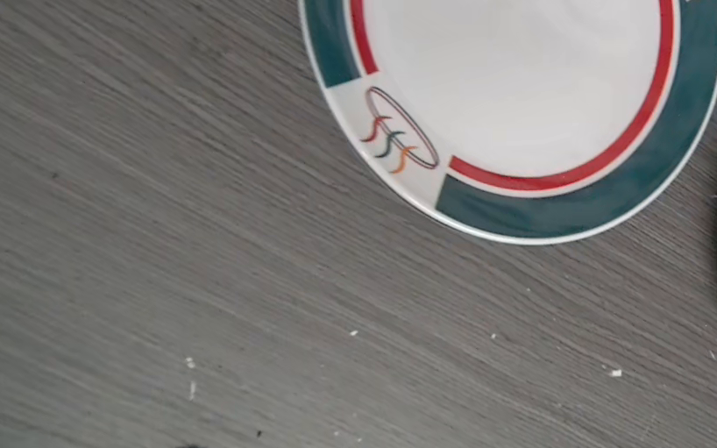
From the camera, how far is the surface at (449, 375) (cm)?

29.4

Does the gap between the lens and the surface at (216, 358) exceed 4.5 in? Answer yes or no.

Yes.

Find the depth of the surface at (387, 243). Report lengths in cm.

28.7

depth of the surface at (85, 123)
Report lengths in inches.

10.7

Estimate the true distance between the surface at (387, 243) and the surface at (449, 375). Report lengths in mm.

68

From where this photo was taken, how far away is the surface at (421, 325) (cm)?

29.1

